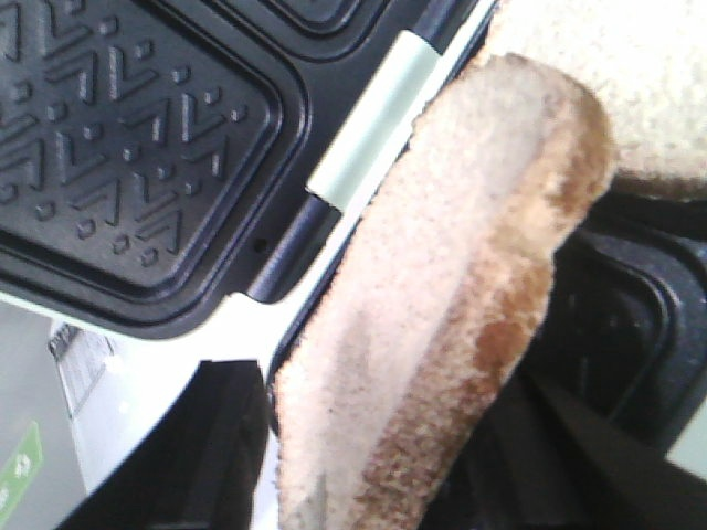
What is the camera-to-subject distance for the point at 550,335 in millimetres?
154

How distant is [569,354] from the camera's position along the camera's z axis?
0.487 feet

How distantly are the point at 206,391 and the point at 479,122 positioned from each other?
0.278 feet

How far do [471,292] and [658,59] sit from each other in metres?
0.101

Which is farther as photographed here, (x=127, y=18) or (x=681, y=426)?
(x=127, y=18)

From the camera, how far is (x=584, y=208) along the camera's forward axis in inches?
4.04

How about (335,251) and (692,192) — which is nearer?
(692,192)

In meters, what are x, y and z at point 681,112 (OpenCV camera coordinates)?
(0.084, -0.036, 0.140)

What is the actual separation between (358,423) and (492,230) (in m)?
0.050

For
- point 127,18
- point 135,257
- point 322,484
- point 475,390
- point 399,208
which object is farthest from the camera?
point 135,257

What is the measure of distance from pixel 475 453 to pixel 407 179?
3.11 inches

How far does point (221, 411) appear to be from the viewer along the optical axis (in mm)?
97

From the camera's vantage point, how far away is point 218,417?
9.5 cm

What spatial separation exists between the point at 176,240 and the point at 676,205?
17.2 centimetres

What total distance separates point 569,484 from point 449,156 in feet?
0.258

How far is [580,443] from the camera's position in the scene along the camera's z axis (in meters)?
0.084

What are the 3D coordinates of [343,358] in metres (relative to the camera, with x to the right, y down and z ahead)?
(-0.002, 0.026, 0.132)

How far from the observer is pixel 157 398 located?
385mm

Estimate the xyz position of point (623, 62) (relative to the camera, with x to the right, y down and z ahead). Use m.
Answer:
(0.078, -0.054, 0.157)

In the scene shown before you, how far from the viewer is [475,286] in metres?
0.097

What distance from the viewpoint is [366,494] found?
10.1cm

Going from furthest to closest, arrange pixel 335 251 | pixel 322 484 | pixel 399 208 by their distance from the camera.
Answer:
pixel 335 251 > pixel 399 208 > pixel 322 484

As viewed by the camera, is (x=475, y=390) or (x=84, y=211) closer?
(x=475, y=390)
